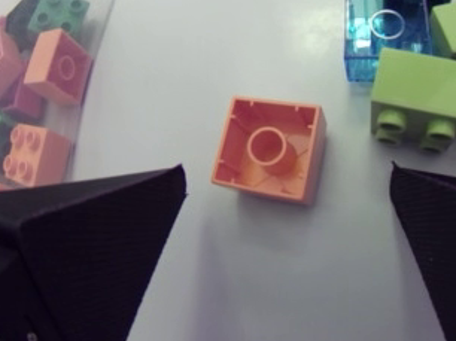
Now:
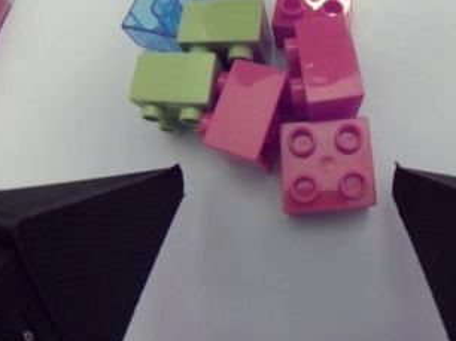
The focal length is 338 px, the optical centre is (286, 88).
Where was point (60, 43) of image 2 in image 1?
[206, 96]
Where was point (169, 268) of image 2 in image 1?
out of view
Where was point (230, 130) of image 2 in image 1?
out of view
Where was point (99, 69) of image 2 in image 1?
hidden
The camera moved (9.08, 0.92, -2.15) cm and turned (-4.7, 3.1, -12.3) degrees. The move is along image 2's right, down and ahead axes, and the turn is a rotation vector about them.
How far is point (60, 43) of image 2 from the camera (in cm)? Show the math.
Same point in image 1: (206, 96)
Lens distortion: too large to triangulate
Estimated depth ~ 16.5 cm
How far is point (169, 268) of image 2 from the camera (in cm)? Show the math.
Same point in image 1: out of view, so can't triangulate
Estimated depth ~ 11.8 cm
